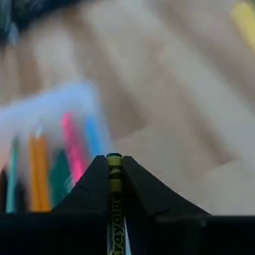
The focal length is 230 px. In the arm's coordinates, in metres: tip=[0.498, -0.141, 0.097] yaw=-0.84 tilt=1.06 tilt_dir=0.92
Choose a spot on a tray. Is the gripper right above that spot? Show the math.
Tray: pixel (47, 163)
Where the gripper would land: (147, 221)
Error right in the picture ≈ -0.089 m
Error up in the picture ≈ 0.062 m
Picture right, in the arm's axes = (cos(yaw), sin(yaw)) = (cos(-0.84), sin(-0.84)) = (0.667, -0.745)
Picture up, in the arm's axes = (-sin(yaw), cos(yaw)) = (0.745, 0.667)
Move = error right * picture right + error up * picture up = -0.089 * (0.667, -0.745) + 0.062 * (0.745, 0.667) = (-0.013, 0.108) m
New position = tip + move = (0.498, -0.141) + (-0.013, 0.108) = (0.485, -0.033) m
Distance to move = sqrt((-0.013)^2 + 0.108^2) = 0.109 m
Lined up (within 0.02 m)? 0.109 >= 0.02, so no
